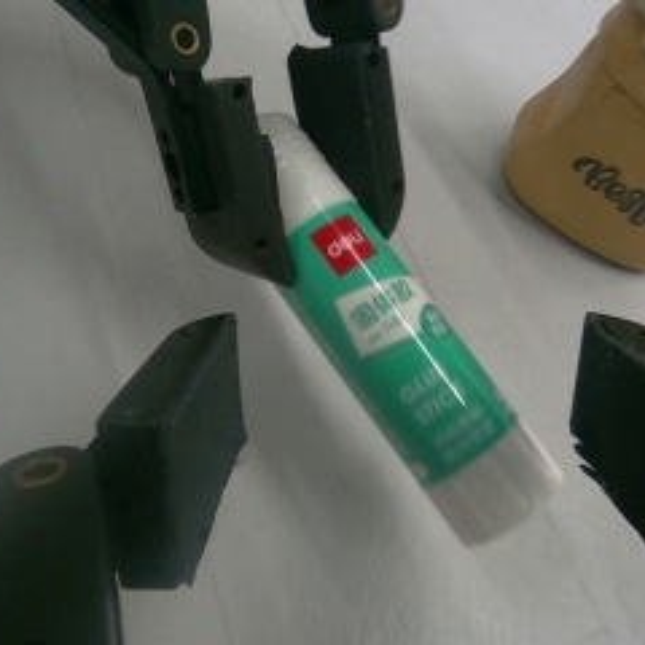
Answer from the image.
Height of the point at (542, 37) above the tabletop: 0.0 inches.
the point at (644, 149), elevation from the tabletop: 2.0 inches.
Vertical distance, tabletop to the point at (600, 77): 2.3 inches.
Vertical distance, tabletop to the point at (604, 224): 0.8 inches.
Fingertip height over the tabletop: 2.3 inches.
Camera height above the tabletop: 6.0 inches.
